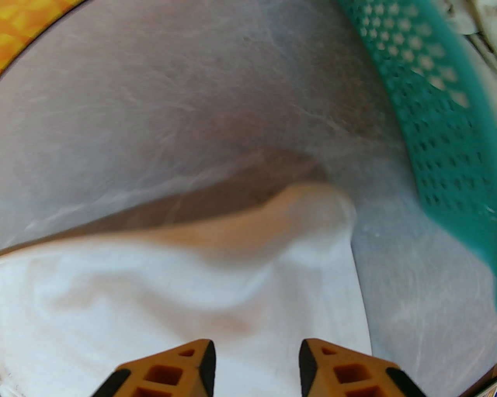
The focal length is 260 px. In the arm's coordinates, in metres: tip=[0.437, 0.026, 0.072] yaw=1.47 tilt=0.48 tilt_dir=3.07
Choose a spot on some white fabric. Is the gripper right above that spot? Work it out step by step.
White fabric: pixel (261, 280)
Spot straight below the gripper: (256, 293)
Gap right in the picture ≈ 0.002 m
Gap up in the picture ≈ 0.008 m
Picture right, in the arm's axes = (cos(yaw), sin(yaw)) = (cos(1.47), sin(1.47)) = (0.101, 0.995)
Picture up, in the arm's axes = (-sin(yaw), cos(yaw)) = (-0.995, 0.101)
Move = gap right × picture right + gap up × picture up = 0.002 × (0.101, 0.995) + 0.008 × (-0.995, 0.101) = (-0.008, 0.003) m
New position = tip + move = (0.437, 0.026) + (-0.008, 0.003) = (0.429, 0.029) m
Distance to move = √((-0.008)² + 0.003²) = 0.009 m
Lined up (within 0.02 m)? 0.009 < 0.02, so yes
